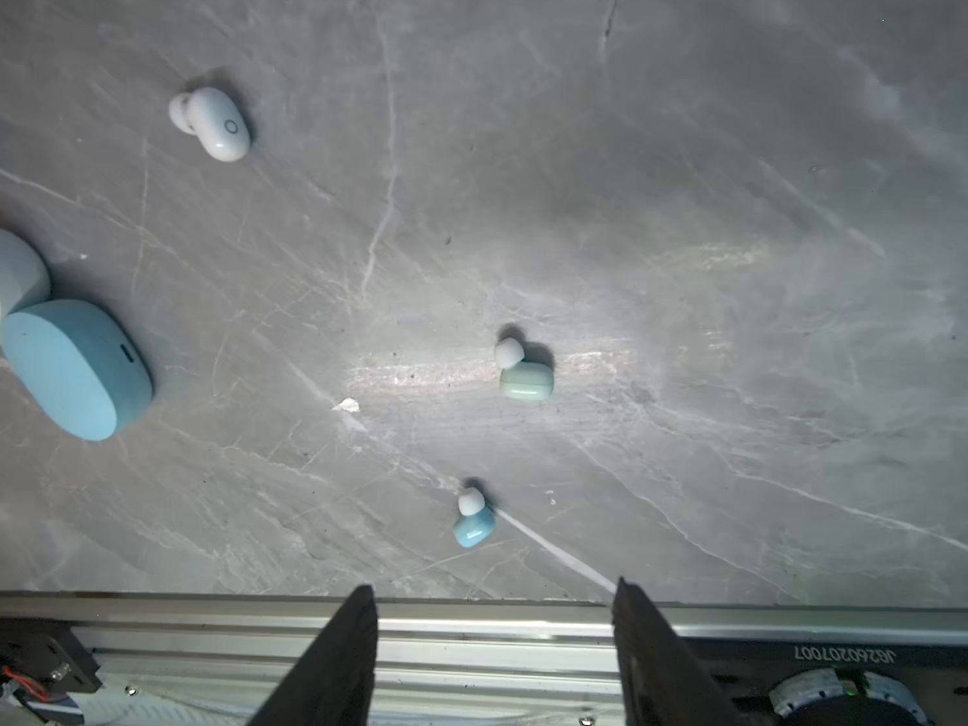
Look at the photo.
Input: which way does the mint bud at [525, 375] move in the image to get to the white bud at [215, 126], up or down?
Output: up
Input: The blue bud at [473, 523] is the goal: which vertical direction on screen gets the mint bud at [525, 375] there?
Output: down
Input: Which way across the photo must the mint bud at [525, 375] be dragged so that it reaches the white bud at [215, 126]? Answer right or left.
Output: left
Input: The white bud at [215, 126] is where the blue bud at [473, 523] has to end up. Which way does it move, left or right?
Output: left
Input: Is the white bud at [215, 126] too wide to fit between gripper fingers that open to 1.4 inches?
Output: no
